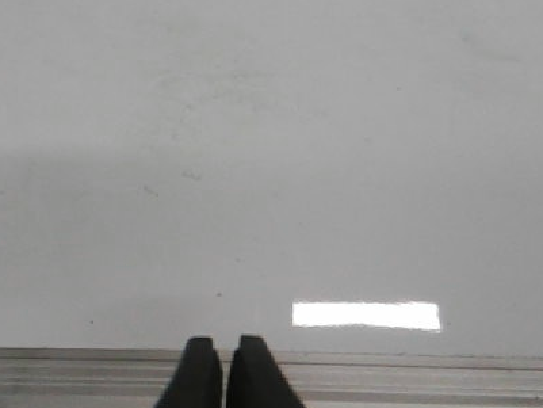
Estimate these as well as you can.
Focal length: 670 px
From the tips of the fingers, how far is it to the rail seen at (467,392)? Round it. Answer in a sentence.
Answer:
Distance from the claw tips to the rail seen at (467,392) is estimated at 9 cm.
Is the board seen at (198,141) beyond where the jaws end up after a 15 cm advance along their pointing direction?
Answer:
nope
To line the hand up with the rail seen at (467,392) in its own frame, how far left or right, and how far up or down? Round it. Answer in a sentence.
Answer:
The sideways and vertical offset from the gripper's axis to the rail seen at (467,392) is 6 cm right and 4 cm down.
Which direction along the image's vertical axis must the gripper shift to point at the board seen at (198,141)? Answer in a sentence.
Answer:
Pointing the TCP at the board seen at (198,141) means moving it in the image up.
